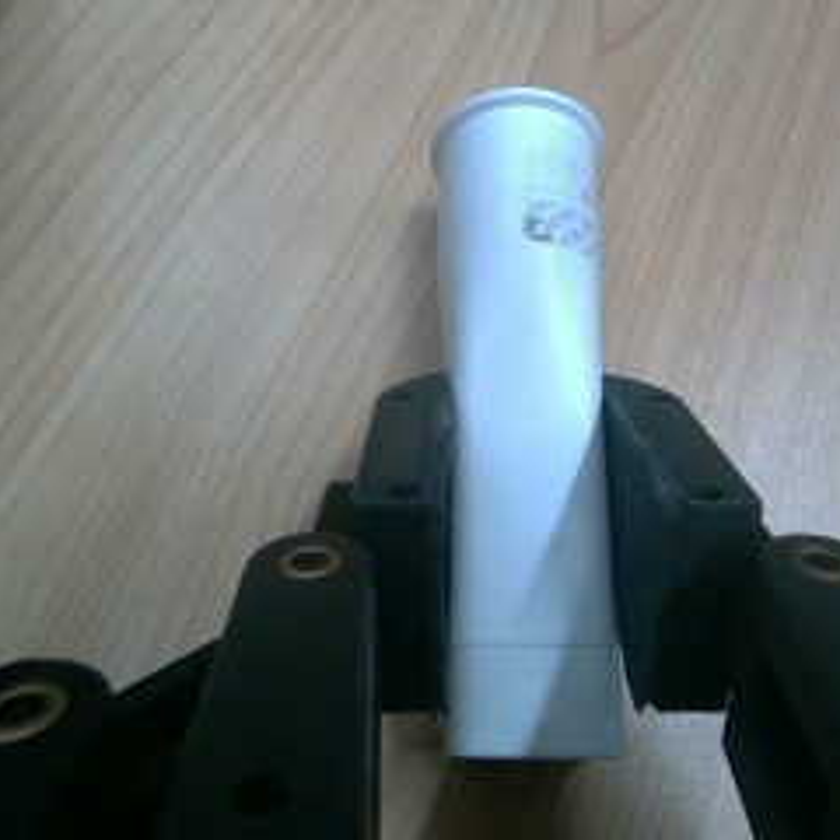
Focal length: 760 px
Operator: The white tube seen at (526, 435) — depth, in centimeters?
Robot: Roughly 8.7 centimeters.
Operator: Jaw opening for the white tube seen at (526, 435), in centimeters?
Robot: Just about 1.7 centimeters.
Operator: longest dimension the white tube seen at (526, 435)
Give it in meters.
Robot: 0.080 meters.
